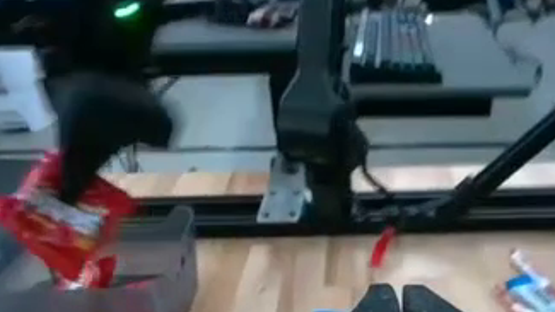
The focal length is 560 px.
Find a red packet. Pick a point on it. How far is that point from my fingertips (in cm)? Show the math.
Where the fingertips would meet: pixel (401, 307), depth ≈ 11.0 cm
Red packet: pixel (62, 231), depth ≈ 37.5 cm
Forward = object depth − fingertip depth = 37.5 − 11.0 = 26.5 cm
Right of the fingertips ≈ -20.6 cm
Down from the fingertips ≈ -0.6 cm
Straight-line distance = √(forward² + right² + down²) = √(26.5² + (-20.6)² + (-0.6)²) = 33.6 cm
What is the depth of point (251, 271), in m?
0.595
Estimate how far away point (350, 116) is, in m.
0.592
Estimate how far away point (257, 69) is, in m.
0.923
